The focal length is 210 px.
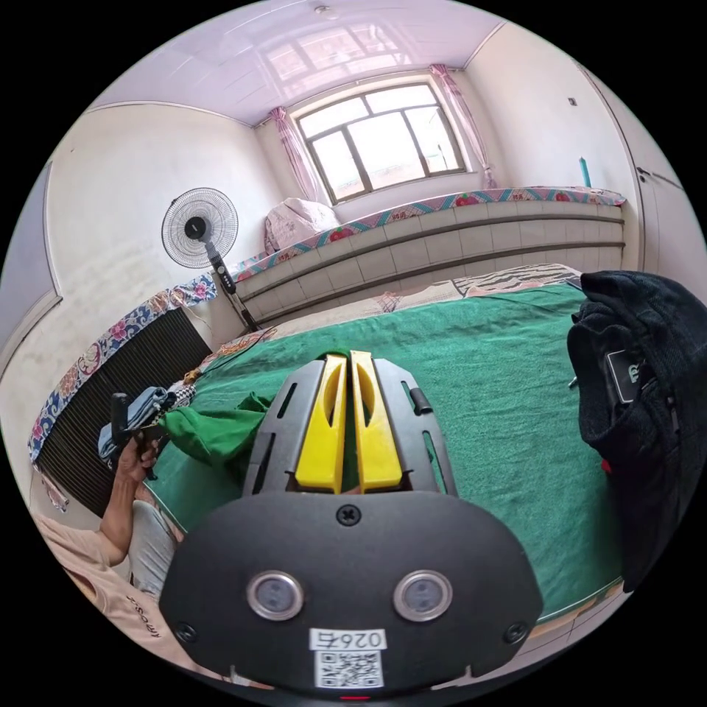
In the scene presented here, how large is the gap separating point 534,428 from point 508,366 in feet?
0.62

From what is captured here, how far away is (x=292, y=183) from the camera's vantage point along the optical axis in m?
3.10

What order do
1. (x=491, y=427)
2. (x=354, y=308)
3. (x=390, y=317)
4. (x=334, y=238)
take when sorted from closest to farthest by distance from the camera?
(x=491, y=427)
(x=390, y=317)
(x=354, y=308)
(x=334, y=238)

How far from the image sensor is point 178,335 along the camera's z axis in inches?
51.25

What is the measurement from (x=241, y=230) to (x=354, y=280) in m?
2.00

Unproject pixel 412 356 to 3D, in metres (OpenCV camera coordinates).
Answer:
(0.178, -0.013, 0.610)

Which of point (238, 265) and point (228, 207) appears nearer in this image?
point (228, 207)

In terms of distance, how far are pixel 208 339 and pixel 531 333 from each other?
2.15 meters

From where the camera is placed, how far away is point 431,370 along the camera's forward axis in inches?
21.03

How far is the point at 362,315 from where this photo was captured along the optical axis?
0.99 metres

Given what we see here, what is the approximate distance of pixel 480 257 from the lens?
137.4 centimetres

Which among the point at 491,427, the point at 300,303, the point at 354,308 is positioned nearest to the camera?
the point at 491,427

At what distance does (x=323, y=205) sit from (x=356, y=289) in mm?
2638

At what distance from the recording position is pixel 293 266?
170.8 centimetres

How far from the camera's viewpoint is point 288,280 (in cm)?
179.8

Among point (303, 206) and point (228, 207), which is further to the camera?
point (303, 206)

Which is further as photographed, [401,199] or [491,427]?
[401,199]

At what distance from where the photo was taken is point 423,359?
1.902 feet

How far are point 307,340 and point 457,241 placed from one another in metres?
1.38

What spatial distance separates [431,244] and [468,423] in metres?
1.51

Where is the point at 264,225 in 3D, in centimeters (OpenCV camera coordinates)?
(-144.5, -218.4, 279.6)

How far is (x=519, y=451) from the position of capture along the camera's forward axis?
285 millimetres

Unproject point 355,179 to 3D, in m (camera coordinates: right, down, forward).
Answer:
(0.036, -3.541, 3.178)
